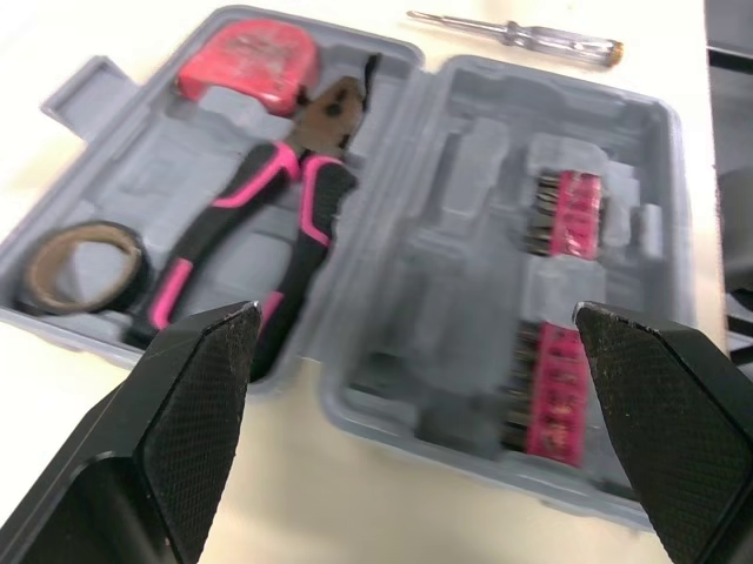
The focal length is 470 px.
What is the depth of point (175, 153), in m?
0.213
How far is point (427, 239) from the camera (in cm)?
19.1
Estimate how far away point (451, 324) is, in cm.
17.4
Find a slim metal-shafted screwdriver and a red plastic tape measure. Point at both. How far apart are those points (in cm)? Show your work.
Slim metal-shafted screwdriver: pixel (600, 52), depth ~ 27.8 cm
Red plastic tape measure: pixel (262, 59), depth ~ 22.6 cm
Difference in the image plane ~ 19.4 cm
Depth difference = 27.8 - 22.6 = 5.2 cm
Total distance = sqrt(difference in the image plane**2 + depth difference**2) = sqrt(19.4**2 + 5.2**2) = 20.1 cm
